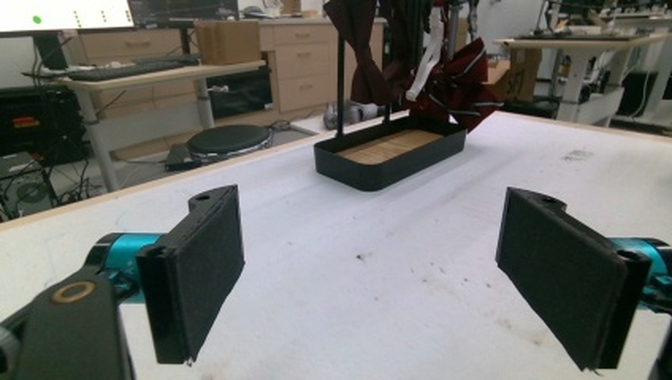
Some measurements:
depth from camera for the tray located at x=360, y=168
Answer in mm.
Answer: 348
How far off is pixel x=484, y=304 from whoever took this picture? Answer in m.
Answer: 0.209
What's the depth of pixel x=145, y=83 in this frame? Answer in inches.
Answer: 48.3
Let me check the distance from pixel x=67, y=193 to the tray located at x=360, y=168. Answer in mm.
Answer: 1961
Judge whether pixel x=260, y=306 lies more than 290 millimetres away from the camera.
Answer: Nope.
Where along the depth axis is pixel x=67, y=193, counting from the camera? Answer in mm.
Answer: 1731
